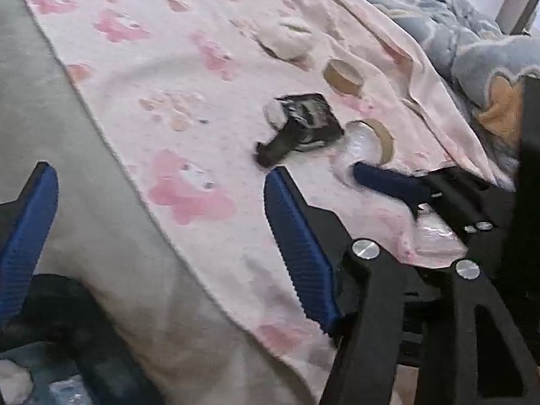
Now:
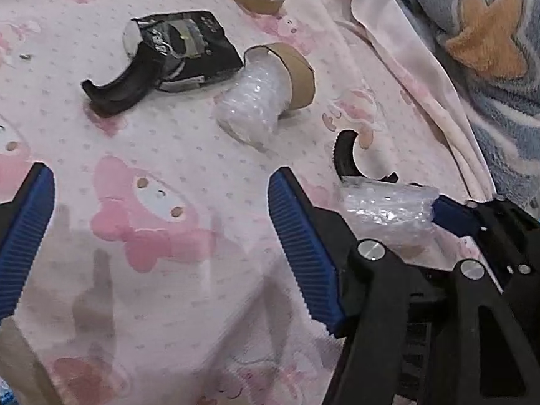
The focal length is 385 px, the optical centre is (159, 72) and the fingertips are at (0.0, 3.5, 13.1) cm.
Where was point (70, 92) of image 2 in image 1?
[240, 148]
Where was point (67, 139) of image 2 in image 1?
[246, 181]
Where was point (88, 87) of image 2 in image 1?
[259, 147]
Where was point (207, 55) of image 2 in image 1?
[325, 126]
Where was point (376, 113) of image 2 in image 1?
[431, 168]
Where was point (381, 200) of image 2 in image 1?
[433, 227]
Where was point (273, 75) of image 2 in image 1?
[368, 142]
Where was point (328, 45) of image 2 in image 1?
[396, 119]
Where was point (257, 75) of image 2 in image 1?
[359, 141]
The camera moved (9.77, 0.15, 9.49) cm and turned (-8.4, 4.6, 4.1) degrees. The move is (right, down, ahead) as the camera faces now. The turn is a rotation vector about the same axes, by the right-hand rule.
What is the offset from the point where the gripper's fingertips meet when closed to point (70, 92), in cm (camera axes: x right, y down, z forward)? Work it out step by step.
Same point in image 1: (240, 148)
Lens distortion: small
Corrected for the turn = (240, 148) rotated by (8.4, -4.6, -4.1) degrees = (210, 85)
Disparity in x = 210 - 70 = 140 px
Pixels from centre = 210 - 159 = 51 px
Depth = (focal length * move right - pixels from centre * move ahead) / disparity = (385 * 9.77 - 51 * 9.49) / 140 = (3761.45 - 483.99) / 140 = 3277.46 / 140 = 23.4 cm
Right of the camera = (x - centre x) * depth / focal length = (70 - 159) * 23.4 / 385 = -5.4 cm
Down from the camera = (y - centre y) * depth / focal length = (92 - 72) * 23.4 / 385 = 1.2 cm
From the fingertips = (right, down, depth) - fingertips = (-5.4, 1.2, 23.4) - (0.0, 3.5, 13.1) = (-5.4, -2.3, 10.3) cm
Between the fingers? no
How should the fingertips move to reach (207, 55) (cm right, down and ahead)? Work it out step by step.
Same point in image 1: (325, 126)
Lens distortion: too large to triangulate
Depth by eye ~ 25.5 cm
Right of the camera = (x - centre x) * depth / focal length = (207 - 159) * 25.5 / 385 = 3.2 cm
Down from the camera = (y - centre y) * depth / focal length = (55 - 72) * 25.5 / 385 = -1.1 cm
From the fingertips = (right, down, depth) - fingertips = (3.2, -1.1, 25.5) - (0.0, 3.5, 13.1) = (3.2, -4.6, 12.4) cm
Between the fingers? no
